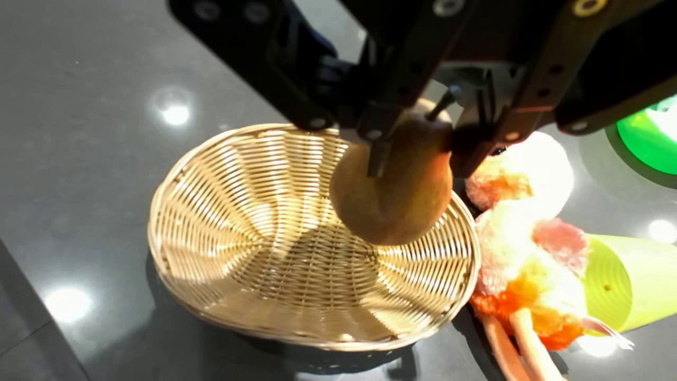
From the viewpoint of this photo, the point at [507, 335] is 301 millimeters away.
